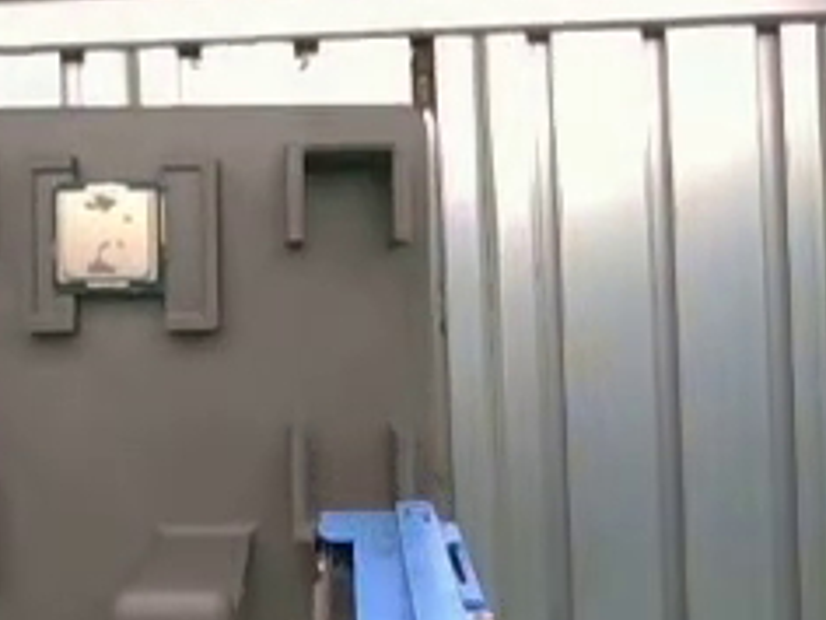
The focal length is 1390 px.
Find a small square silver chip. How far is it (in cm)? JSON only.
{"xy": [103, 222], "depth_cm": 45.3}
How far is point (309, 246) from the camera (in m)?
0.466
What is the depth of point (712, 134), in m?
0.477
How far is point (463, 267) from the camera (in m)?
0.477
